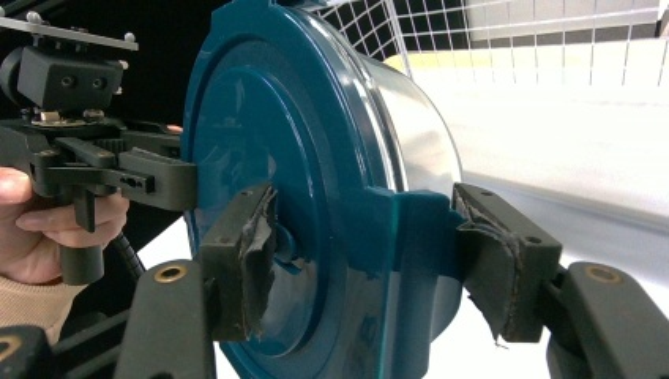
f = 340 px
Input: What distance is the latch @ (403, 243) from the camera at in centimeters?
Output: 6.9
Input: Judging by depth only, is the point at (382, 269) nearer to the viewer than the point at (248, 45)? (Y/N)
Output: Y
Input: How far back from the lens is the lid @ (269, 135) in centimeters?
Output: 10.8
Input: I'd like to know the distance between the latch @ (403, 243) and the lid @ (269, 135). [centimeters]
Output: 5.9
Input: How far into the scene is the point at (486, 149), counting from the camera in centimeters?
Output: 34.5
Input: How far is the point at (486, 149) from the point at (248, 45) in centimeters?
Output: 29.1
Input: Does the camera see the point at (464, 255) from a shorter distance than the point at (270, 142)? (Y/N)
Output: Y
